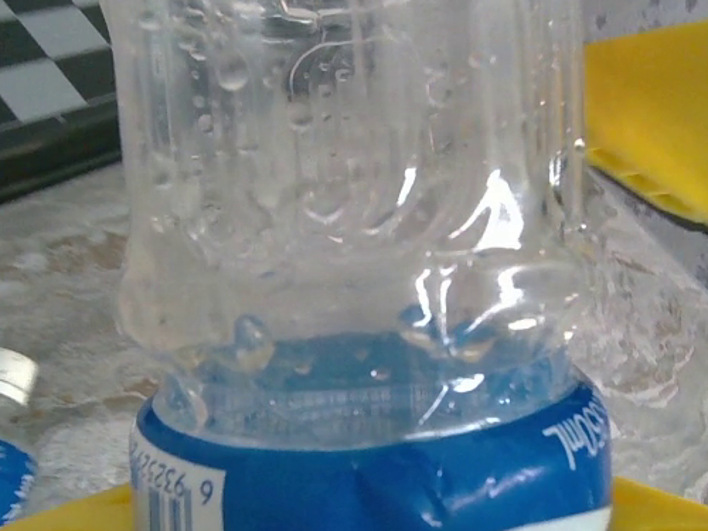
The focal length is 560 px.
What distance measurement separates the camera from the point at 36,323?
307mm

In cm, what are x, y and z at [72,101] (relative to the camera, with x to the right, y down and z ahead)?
(-17.1, -10.0, 34.5)

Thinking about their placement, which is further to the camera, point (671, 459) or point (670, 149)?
point (671, 459)

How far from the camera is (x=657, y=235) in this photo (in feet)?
1.85

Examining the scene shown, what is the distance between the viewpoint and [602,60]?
0.15 meters

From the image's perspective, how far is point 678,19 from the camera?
0.54 metres

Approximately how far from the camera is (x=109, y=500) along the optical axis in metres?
0.08

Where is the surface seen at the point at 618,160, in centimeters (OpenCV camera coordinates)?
(7.3, -2.9, 15.4)

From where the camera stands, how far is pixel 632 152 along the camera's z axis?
0.496 feet

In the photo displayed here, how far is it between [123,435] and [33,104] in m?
0.20

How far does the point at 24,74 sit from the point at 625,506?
15.27 inches

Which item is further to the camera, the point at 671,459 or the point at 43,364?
the point at 671,459

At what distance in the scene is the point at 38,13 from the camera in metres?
0.37

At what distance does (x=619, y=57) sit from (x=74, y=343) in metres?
0.29

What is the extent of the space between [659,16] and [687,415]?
1.268 feet

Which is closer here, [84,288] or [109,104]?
[84,288]

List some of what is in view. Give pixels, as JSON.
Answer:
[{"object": "clear blue-label bottle", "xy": [356, 309]}]

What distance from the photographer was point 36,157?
0.33m
